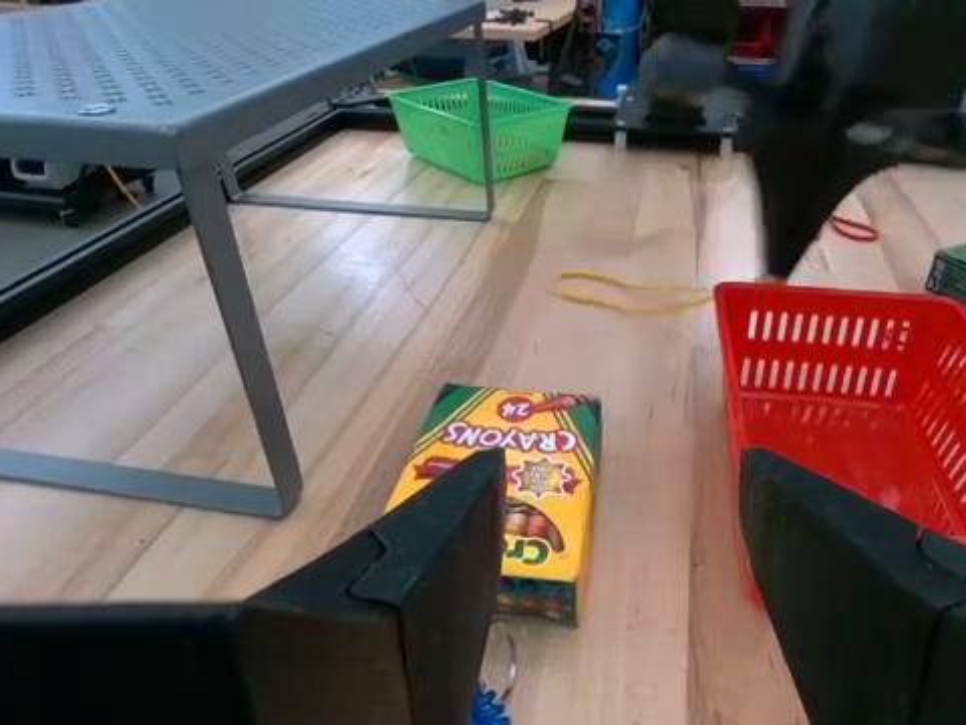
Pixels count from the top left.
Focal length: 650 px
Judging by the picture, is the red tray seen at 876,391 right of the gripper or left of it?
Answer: right
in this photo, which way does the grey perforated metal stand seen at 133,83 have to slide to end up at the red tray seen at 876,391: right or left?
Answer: right
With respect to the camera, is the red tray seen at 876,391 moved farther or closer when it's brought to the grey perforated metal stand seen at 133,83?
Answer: closer
